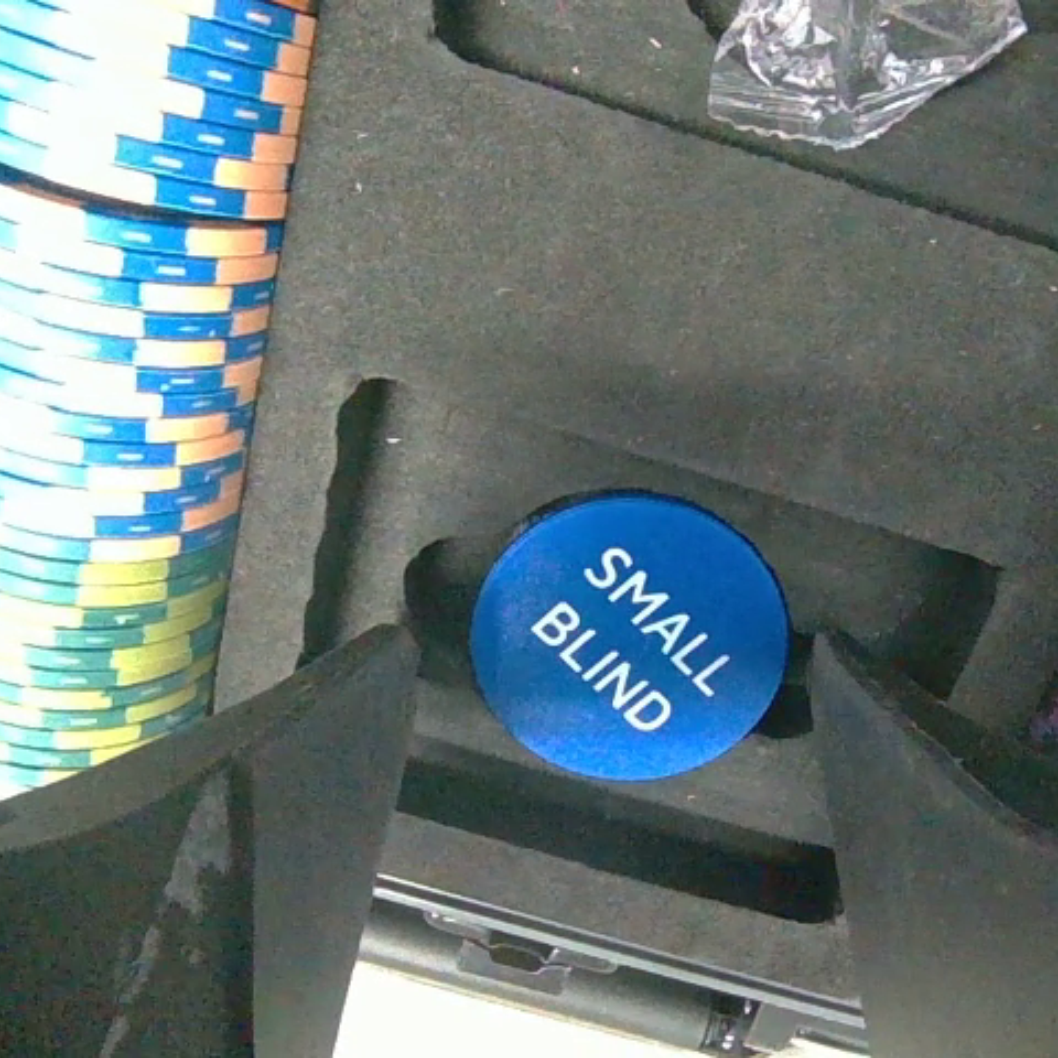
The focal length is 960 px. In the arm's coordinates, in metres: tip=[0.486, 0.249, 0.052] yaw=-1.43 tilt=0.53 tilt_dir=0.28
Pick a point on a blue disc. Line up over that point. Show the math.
Blue disc: at (629, 622)
Where the gripper would land: (606, 644)
Gap right in the image ≈ 0.004 m
Gap up in the image ≈ 0.005 m
Image right, in the arm's axes = (cos(yaw), sin(yaw)) = (cos(-1.43), sin(-1.43)) = (0.140, -0.990)
Image up, in the arm's axes = (-sin(yaw), cos(yaw)) = (0.990, 0.140)
Move = gap right × image right + gap up × image up = 0.004 × (0.140, -0.990) + 0.005 × (0.990, 0.140) = (0.006, -0.003) m
Target = tip + move = (0.486, 0.249) + (0.006, -0.003) = (0.492, 0.246) m
Distance to move = √(0.006² + (-0.003)²) = 0.007 m
Already lined up (within 0.02 m)? 0.007 < 0.02, so yes
